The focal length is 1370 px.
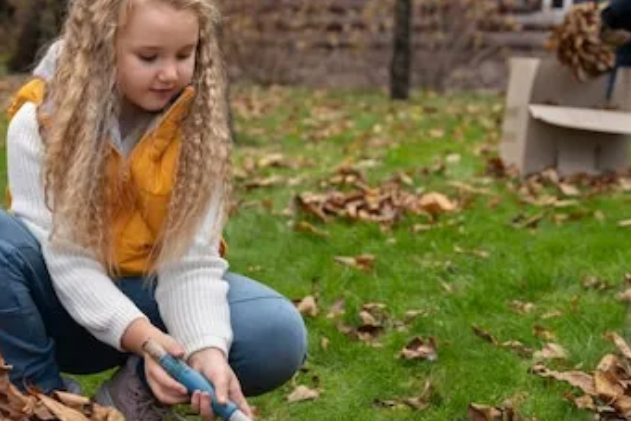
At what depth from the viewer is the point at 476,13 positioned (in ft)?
40.9

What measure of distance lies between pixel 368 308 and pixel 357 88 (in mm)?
9079

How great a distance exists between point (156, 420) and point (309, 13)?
425 inches

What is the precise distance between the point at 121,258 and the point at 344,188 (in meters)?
3.41

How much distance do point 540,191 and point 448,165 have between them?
35.6 inches

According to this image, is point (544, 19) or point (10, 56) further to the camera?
point (10, 56)

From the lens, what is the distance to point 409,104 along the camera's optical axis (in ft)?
35.5

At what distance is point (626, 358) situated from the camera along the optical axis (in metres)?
3.71

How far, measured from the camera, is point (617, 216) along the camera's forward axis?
18.8ft

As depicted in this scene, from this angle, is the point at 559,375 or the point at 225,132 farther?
the point at 559,375

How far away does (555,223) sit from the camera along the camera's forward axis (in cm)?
557

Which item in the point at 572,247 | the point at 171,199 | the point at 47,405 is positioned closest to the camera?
the point at 47,405

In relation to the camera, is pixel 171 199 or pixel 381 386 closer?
pixel 171 199

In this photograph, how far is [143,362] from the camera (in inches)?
113

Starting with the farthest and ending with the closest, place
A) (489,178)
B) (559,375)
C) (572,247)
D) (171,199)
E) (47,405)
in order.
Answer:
1. (489,178)
2. (572,247)
3. (559,375)
4. (171,199)
5. (47,405)

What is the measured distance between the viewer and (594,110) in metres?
6.81

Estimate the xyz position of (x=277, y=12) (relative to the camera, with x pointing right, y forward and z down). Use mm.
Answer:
(-371, 13352, -1936)

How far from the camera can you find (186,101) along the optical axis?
281 cm

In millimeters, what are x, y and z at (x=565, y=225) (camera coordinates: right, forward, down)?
(1004, 5535, 60)

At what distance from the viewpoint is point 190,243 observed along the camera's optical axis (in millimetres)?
2807

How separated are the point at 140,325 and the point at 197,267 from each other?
21 cm

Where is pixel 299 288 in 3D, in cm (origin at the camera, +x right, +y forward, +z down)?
(-5, 445, 25)

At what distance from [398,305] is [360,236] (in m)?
1.05
